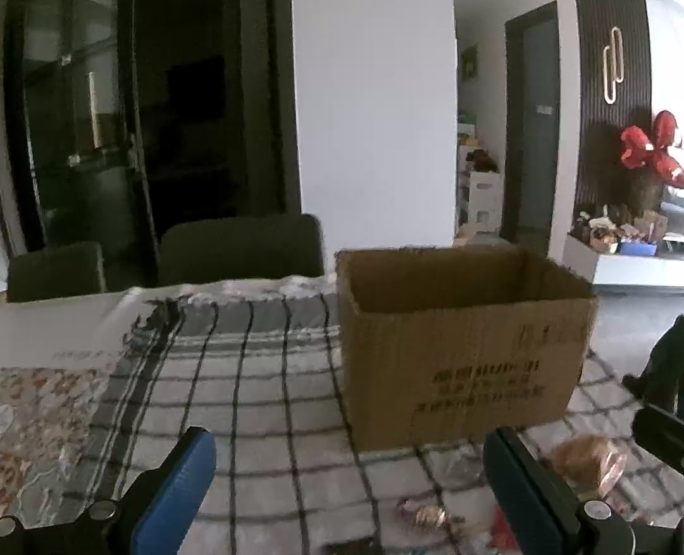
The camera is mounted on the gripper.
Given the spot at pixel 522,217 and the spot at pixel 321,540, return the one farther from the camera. the spot at pixel 522,217
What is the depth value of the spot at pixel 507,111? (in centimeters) 308 cm
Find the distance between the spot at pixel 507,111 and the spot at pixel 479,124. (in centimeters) 68 cm
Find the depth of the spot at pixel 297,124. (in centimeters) 134 cm
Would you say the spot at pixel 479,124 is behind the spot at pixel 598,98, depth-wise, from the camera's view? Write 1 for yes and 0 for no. 1
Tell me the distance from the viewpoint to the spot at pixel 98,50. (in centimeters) 126 cm
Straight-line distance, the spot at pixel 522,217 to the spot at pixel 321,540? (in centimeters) 339 cm
